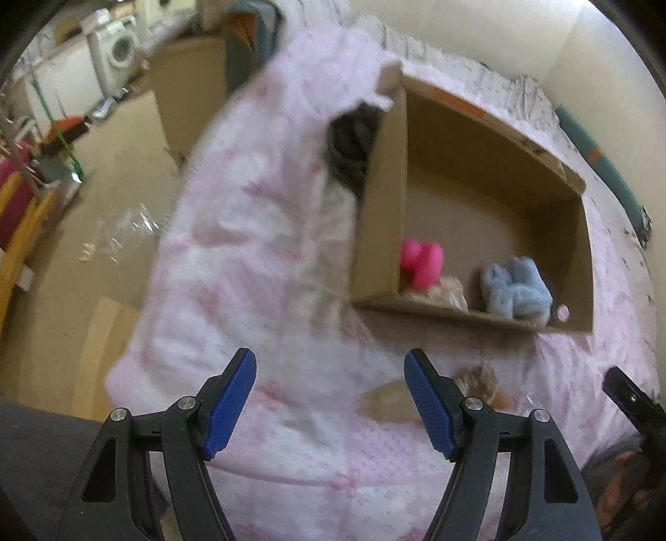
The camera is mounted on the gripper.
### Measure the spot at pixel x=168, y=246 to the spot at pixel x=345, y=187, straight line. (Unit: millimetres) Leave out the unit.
214

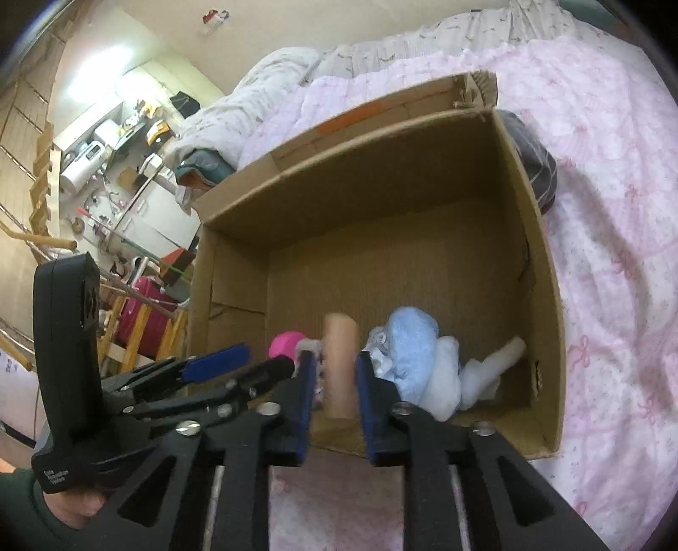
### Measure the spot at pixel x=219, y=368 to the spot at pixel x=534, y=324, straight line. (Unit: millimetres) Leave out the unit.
218

